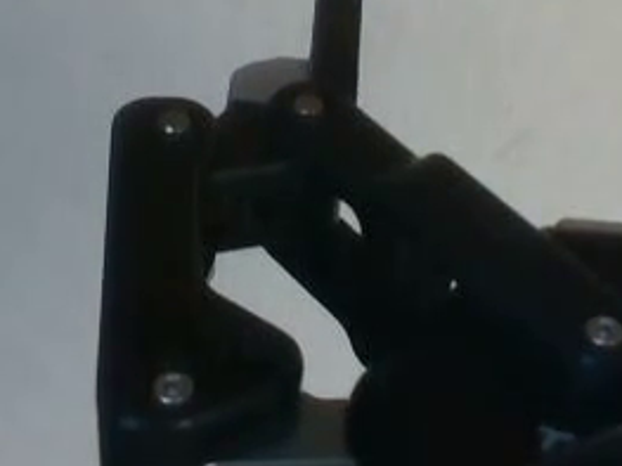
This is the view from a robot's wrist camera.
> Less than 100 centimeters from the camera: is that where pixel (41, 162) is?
yes
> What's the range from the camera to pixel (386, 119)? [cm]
47.4 centimeters
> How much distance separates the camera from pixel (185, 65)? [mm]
464 millimeters
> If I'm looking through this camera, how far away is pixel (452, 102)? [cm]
47.0 centimeters
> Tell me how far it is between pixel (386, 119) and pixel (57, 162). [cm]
11.1 centimeters
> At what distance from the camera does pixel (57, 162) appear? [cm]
48.7 centimeters
